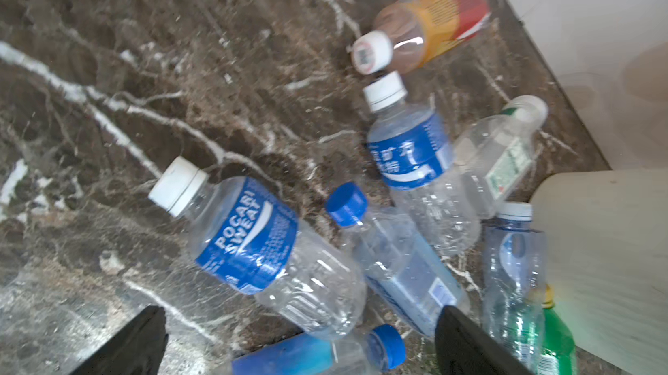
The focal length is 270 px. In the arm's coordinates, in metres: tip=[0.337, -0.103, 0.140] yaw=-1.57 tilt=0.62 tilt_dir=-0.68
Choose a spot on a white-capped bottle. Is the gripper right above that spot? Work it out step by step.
White-capped bottle: at (411, 149)
Going straight down, the gripper lands at: (245, 260)
Error right in the image ≈ 0.135 m
Error up in the image ≈ 0.065 m
Image right, in the arm's axes = (cos(yaw), sin(yaw)) = (cos(-1.57), sin(-1.57)) = (0.001, -1.000)
Image up, in the arm's axes = (-sin(yaw), cos(yaw)) = (1.000, 0.001)
Move = error right × image right + error up × image up = 0.135 × (0.001, -1.000) + 0.065 × (1.000, 0.001) = (0.065, -0.135) m
Target = tip + move = (0.337, -0.103) + (0.065, -0.135) = (0.402, -0.238) m
Length of the move = √(0.065² + (-0.135)²) = 0.150 m
Lined up (within 0.02 m)? 0.150 ≥ 0.02, so no
